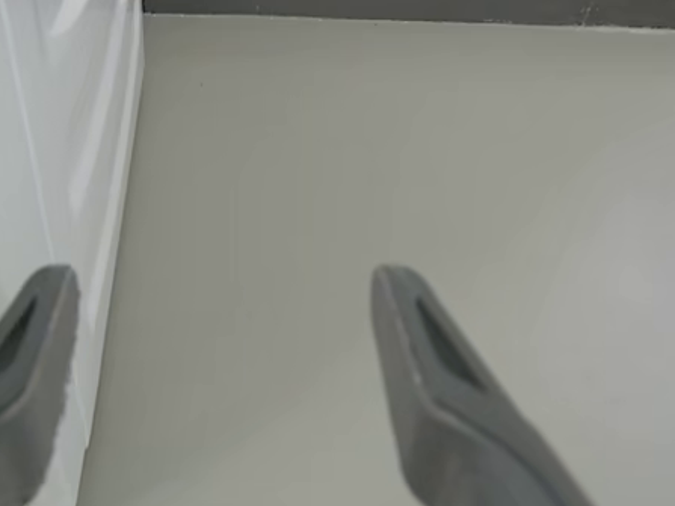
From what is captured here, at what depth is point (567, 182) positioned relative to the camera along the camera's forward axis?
0.728 metres

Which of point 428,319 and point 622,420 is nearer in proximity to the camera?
point 428,319

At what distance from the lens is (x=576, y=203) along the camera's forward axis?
2.337 feet

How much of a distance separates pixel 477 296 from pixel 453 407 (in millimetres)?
539

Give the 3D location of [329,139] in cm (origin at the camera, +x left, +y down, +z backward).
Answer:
(0.9, -11.0, -73.0)

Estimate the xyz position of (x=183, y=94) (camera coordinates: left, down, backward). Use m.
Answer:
(0.158, -0.164, -0.750)

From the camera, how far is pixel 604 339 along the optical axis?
612mm

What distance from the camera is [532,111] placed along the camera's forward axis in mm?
795

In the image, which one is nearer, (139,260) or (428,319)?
(428,319)

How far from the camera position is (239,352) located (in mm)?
555

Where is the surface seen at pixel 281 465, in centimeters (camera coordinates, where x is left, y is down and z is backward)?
(3.8, 14.2, -50.0)

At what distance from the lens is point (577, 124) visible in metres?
0.787

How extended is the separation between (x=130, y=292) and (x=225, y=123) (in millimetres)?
226

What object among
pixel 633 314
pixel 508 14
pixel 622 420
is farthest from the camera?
pixel 508 14

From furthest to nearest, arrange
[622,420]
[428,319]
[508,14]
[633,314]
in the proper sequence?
[508,14] → [633,314] → [622,420] → [428,319]

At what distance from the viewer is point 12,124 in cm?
25.6

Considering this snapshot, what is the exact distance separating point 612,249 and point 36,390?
25.60 inches

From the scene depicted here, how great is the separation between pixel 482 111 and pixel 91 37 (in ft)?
1.502

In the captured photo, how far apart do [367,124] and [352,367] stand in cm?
28.4

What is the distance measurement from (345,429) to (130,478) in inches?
5.89

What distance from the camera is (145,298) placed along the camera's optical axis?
576 mm

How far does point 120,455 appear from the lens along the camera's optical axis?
0.486 metres
